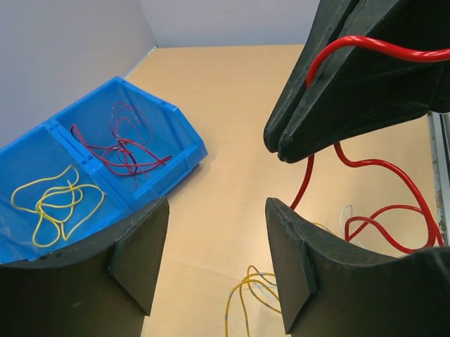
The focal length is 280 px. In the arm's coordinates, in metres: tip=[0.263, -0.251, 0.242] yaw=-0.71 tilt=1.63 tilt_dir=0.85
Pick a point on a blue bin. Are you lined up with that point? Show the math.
Blue bin: at (176, 138)
Going straight down, the gripper lands at: (266, 317)
Gap right in the image ≈ -0.128 m
Gap up in the image ≈ 0.287 m
Image right, in the arm's axes = (cos(yaw), sin(yaw)) = (cos(-0.71), sin(-0.71)) = (0.758, -0.652)
Image up, in the arm's axes = (-sin(yaw), cos(yaw)) = (0.652, 0.758)
Move = gap right × image right + gap up × image up = -0.128 × (0.758, -0.652) + 0.287 × (0.652, 0.758) = (0.090, 0.301) m
New position = tip + move = (0.263, -0.251) + (0.090, 0.301) = (0.353, 0.050) m
Distance to move = √(0.090² + 0.301²) = 0.314 m
Lined up (within 0.02 m)? 0.314 ≥ 0.02, so no
